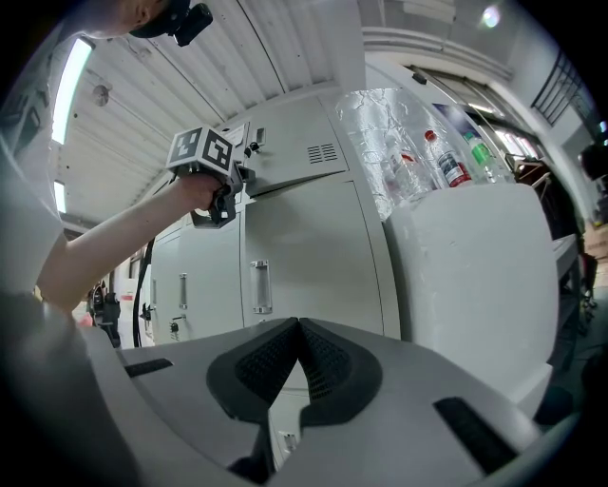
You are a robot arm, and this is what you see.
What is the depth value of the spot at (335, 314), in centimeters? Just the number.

24.7

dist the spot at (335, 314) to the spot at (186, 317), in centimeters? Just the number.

44.7

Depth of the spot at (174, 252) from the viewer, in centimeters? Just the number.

43.5

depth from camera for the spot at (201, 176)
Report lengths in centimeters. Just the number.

19.1

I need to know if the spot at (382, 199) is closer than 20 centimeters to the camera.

No.

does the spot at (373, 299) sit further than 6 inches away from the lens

Yes.

